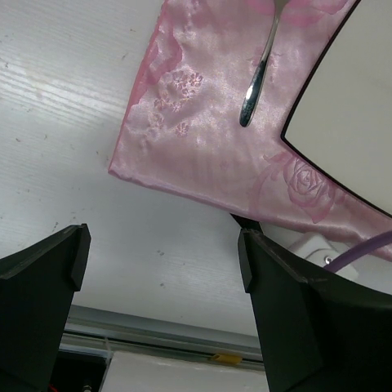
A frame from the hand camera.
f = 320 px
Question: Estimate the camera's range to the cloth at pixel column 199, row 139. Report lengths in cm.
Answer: That's 34.6 centimetres.

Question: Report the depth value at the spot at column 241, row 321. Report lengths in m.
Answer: I'd estimate 0.416 metres.

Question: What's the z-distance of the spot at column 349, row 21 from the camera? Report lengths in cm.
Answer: Roughly 36.0 centimetres.

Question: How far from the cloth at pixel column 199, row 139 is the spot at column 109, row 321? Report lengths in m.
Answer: Close to 0.233 metres.

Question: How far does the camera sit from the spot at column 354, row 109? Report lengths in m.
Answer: The depth is 0.389 metres.

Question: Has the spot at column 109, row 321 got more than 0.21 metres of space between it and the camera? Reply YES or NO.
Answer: YES

